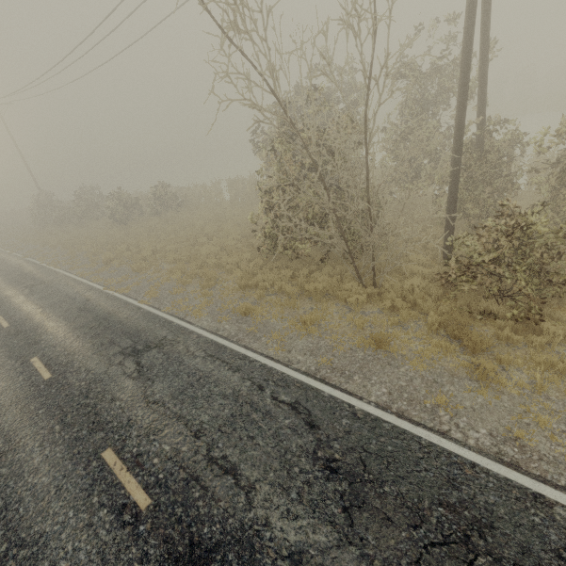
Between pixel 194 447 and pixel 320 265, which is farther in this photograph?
pixel 320 265

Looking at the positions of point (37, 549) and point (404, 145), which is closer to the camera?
point (37, 549)

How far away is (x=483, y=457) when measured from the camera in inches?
189

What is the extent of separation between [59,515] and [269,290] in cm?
759

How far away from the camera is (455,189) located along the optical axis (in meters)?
9.36

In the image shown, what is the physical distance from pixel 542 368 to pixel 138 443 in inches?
309

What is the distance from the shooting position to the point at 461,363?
257 inches

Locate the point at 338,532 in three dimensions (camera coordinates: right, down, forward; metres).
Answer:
(0.77, 3.49, 4.21)

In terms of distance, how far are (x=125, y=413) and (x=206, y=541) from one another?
3.58m

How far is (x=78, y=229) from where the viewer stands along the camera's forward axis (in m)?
27.5

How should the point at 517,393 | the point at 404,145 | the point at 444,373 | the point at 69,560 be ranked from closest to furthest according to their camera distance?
the point at 69,560 < the point at 517,393 < the point at 444,373 < the point at 404,145

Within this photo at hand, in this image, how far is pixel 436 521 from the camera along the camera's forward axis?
13.6ft

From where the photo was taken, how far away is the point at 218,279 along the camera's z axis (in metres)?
12.7

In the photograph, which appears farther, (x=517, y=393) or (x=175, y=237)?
(x=175, y=237)

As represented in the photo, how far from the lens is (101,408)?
713 centimetres

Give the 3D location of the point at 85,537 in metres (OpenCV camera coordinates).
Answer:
(-3.17, 4.07, 4.74)

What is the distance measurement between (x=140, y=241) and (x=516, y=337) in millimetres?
19467

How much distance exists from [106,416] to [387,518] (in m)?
6.13

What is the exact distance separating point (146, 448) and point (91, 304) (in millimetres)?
8809

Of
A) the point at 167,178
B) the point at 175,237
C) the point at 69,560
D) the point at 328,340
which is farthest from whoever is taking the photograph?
the point at 167,178

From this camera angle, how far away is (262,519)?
4505 millimetres
